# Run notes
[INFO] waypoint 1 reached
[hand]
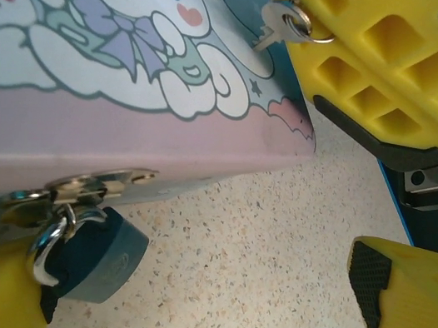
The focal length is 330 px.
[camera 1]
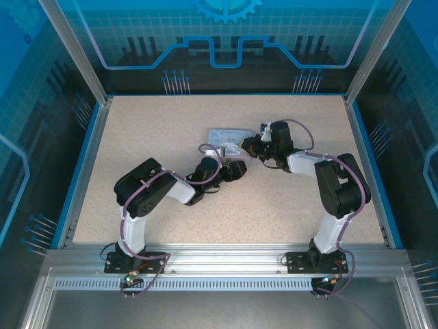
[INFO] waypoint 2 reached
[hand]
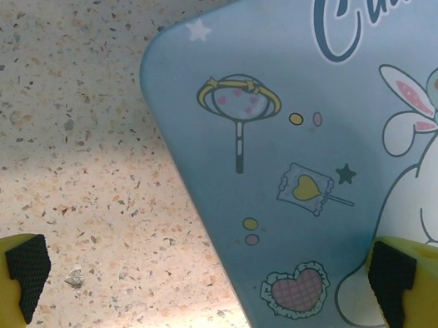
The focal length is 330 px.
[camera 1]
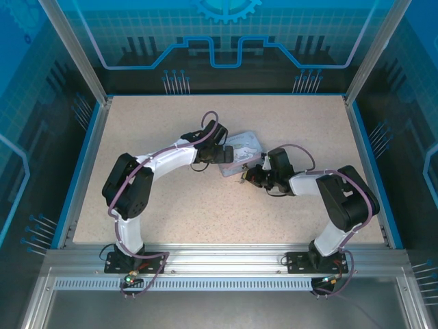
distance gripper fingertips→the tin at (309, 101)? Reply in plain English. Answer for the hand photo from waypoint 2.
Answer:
I estimate 52 millimeters.
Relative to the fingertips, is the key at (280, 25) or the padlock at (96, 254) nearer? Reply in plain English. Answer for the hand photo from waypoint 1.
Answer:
Looks like the padlock.
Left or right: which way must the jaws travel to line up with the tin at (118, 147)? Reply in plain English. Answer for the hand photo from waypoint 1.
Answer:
Left!
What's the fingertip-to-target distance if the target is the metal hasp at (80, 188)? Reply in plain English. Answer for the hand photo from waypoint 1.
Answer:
About 48 millimeters straight-line.
